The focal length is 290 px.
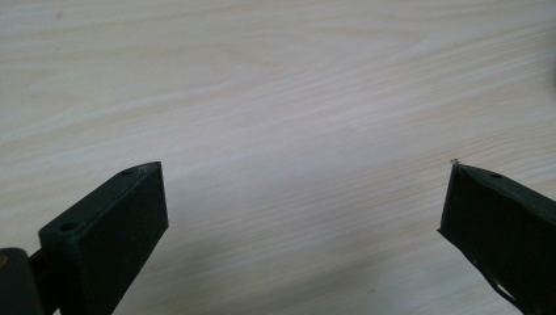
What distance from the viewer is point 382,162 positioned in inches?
5.30

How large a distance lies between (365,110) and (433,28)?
0.283ft

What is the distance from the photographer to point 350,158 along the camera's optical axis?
0.135 meters

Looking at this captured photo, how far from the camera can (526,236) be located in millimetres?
62

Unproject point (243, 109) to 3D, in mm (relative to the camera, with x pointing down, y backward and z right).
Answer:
(-24, -143, -17)

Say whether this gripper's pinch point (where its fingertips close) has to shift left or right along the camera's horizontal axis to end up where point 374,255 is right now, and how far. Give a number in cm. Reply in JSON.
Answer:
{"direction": "right", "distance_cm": 2.9}

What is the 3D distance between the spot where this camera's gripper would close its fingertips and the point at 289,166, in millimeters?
18

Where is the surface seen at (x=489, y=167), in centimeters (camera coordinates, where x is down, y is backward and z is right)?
(0.5, -13.7, 10.3)

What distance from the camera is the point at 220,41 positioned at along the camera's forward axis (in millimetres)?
163

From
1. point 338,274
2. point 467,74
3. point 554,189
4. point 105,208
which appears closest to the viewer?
point 105,208

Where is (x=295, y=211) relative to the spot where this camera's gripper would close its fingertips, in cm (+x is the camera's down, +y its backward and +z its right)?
(1.6, -0.8, -0.2)

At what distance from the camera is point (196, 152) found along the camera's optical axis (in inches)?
5.13

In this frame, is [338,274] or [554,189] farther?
[554,189]

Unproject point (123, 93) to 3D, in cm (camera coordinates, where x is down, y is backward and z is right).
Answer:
(-3.2, -14.2, -7.8)

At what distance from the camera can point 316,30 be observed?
17.2cm

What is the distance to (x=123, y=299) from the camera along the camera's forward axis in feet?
0.337

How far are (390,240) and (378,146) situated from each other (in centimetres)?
4.5

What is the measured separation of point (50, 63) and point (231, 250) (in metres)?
0.137

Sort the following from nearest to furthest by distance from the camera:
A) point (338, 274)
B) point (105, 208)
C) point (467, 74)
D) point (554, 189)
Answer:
point (105, 208) → point (338, 274) → point (554, 189) → point (467, 74)

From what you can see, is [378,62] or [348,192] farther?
[378,62]

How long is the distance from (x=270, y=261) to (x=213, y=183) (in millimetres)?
41

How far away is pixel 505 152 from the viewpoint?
14.1 cm

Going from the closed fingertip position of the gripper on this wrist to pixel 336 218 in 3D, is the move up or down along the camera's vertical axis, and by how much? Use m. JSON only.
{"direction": "down", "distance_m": 0.018}

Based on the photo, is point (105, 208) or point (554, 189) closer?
point (105, 208)

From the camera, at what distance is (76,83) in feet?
0.470

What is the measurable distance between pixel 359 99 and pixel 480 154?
0.065 meters

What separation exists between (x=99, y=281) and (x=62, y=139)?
97 mm
